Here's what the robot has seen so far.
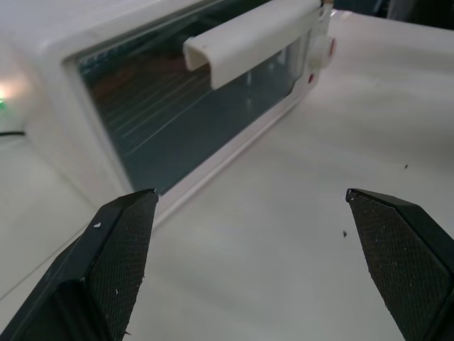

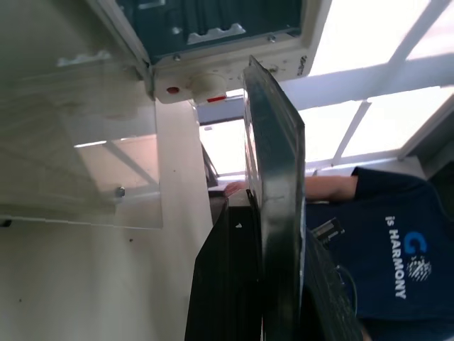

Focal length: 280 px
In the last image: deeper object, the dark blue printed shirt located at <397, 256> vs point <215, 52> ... The dark blue printed shirt located at <397, 256>
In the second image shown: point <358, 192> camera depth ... 81.8 centimeters
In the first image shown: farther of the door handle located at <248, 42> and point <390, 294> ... The door handle located at <248, 42>
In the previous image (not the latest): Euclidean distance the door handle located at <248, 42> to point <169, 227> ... 17.8 centimeters
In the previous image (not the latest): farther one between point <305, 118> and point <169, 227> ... Point <305, 118>
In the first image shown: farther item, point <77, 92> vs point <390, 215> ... Point <77, 92>
